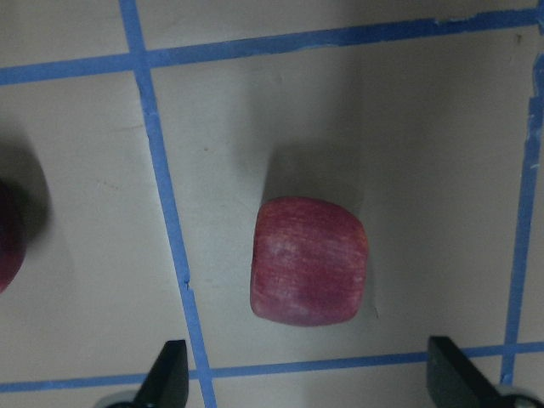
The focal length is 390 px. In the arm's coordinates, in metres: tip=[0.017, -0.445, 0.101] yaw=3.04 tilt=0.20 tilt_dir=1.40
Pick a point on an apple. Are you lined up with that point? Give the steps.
Apple: pixel (310, 246)
Spot straight below the gripper: (299, 282)
Offset right in the picture ≈ 0.006 m
Offset up in the picture ≈ 0.019 m
Picture right, in the arm's axes = (cos(yaw), sin(yaw)) = (cos(3.04), sin(3.04)) = (-0.995, 0.101)
Picture up, in the arm's axes = (-sin(yaw), cos(yaw)) = (-0.101, -0.995)
Move = offset right × picture right + offset up × picture up = 0.006 × (-0.995, 0.101) + 0.019 × (-0.101, -0.995) = (-0.008, -0.018) m
Target = tip + move = (0.017, -0.445) + (-0.008, -0.018) = (0.009, -0.463) m
Distance to move = √((-0.008)² + (-0.018)²) = 0.01970 m
Lined up (within 0.02 m)? 0.01970 < 0.02, so yes
